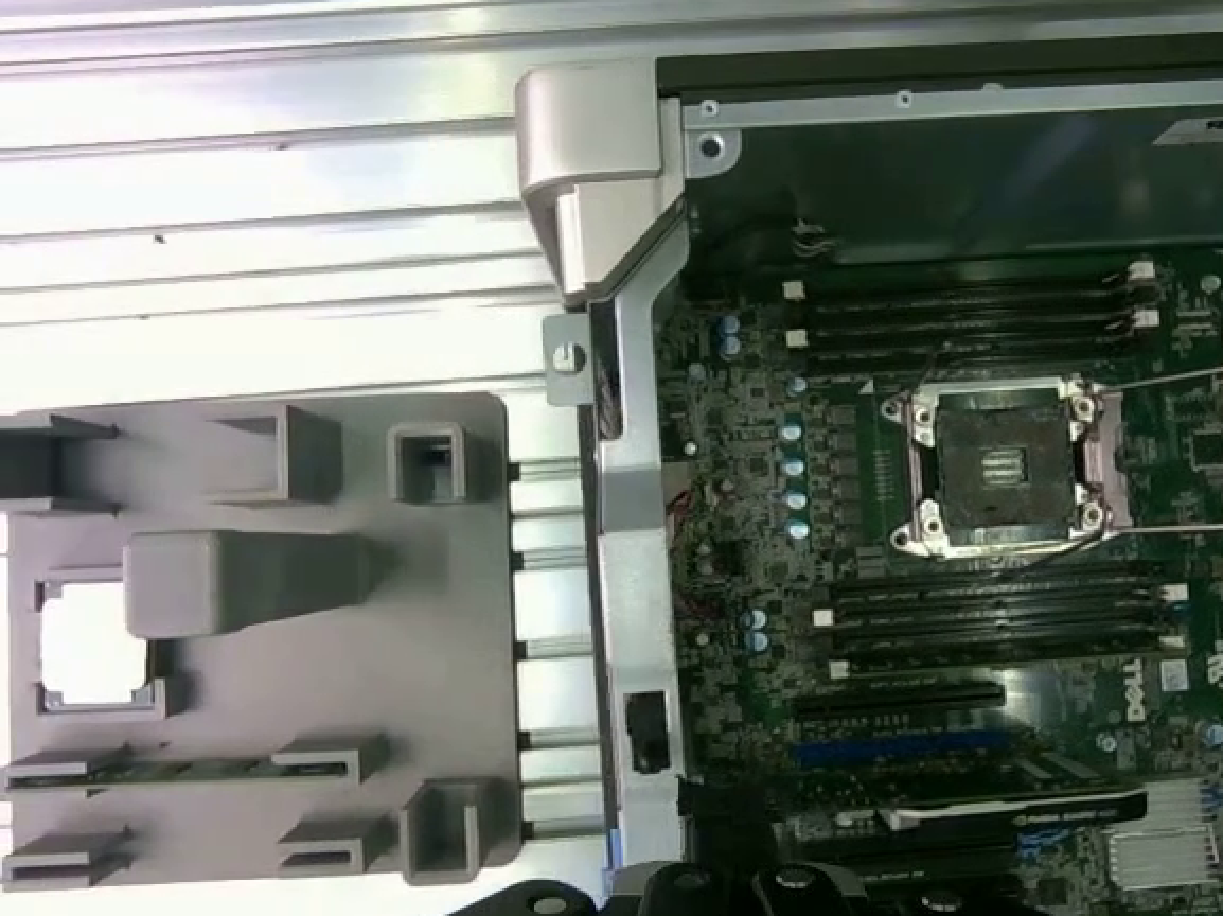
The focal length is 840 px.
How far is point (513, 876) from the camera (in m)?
0.367
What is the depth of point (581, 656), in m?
0.372
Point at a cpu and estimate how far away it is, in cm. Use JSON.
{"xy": [96, 645], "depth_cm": 34.8}
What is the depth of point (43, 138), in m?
0.377
